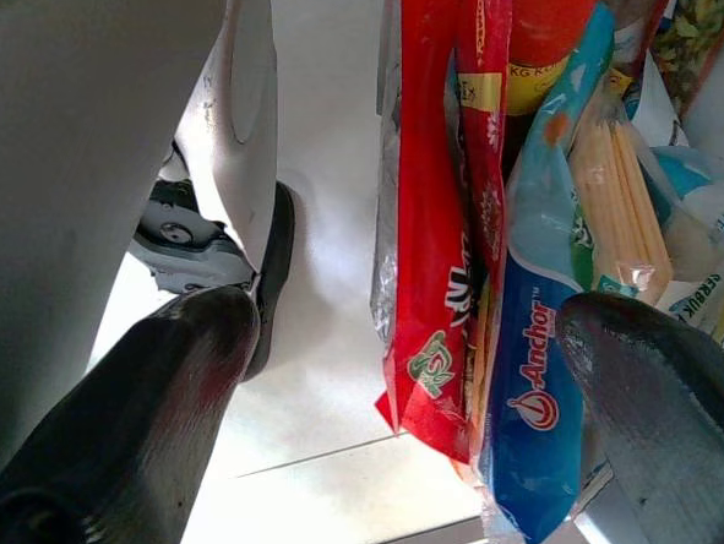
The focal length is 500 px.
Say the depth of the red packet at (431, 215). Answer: ~16.1 cm
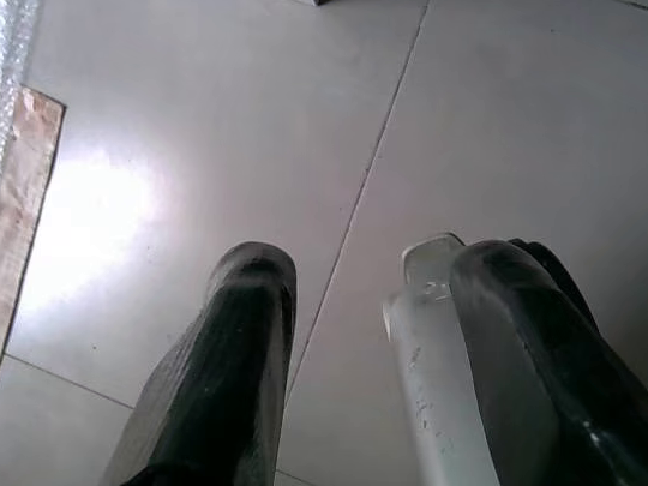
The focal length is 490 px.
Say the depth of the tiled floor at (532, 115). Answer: ~48.8 cm
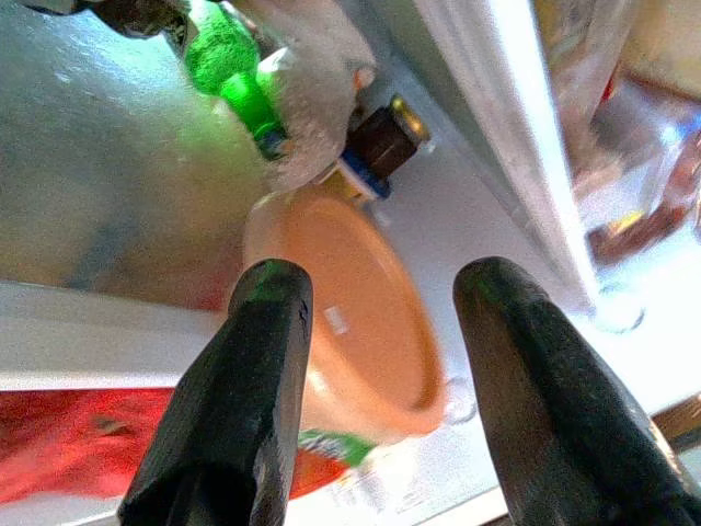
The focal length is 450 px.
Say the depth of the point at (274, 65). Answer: ~43.2 cm
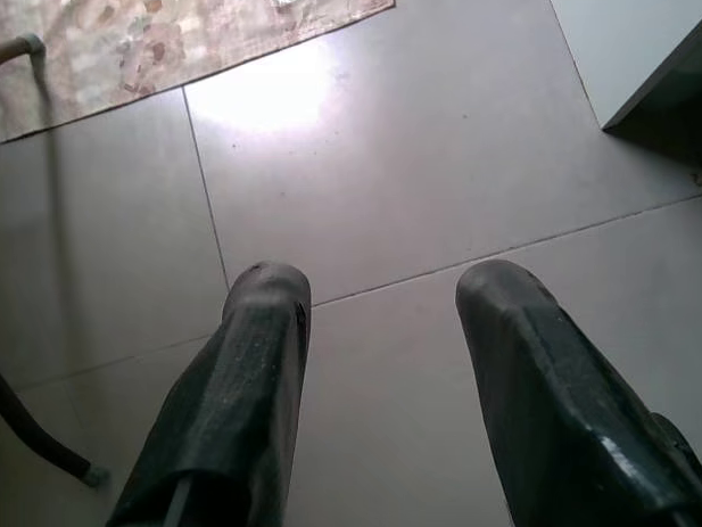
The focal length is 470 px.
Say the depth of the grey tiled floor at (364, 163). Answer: ~63.1 cm
